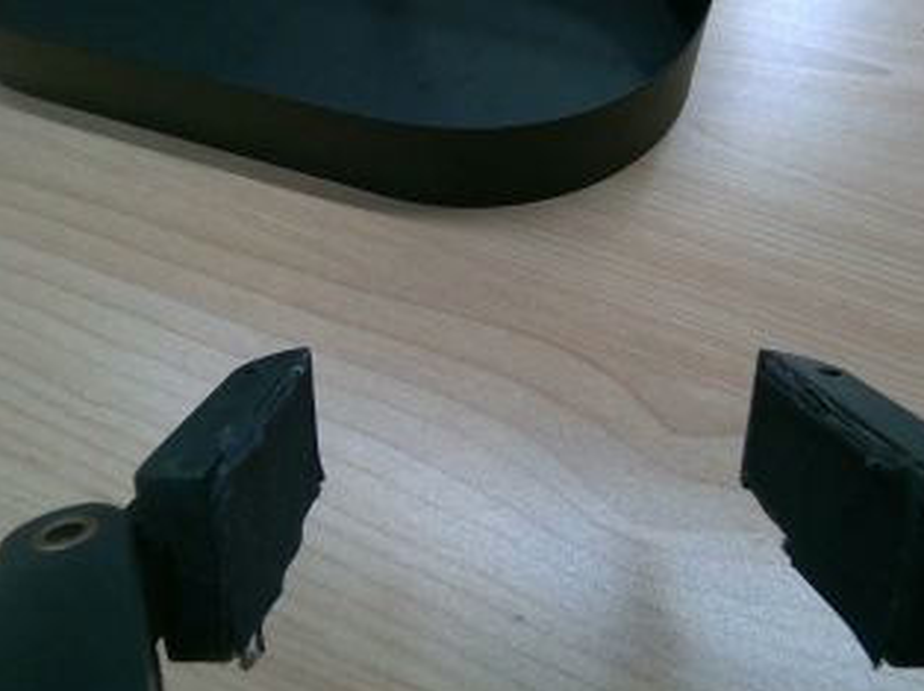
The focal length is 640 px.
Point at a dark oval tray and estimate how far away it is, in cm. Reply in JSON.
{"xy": [436, 101], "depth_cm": 21.7}
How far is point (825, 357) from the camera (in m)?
0.163
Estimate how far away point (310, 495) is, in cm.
9.4
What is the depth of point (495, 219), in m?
0.190
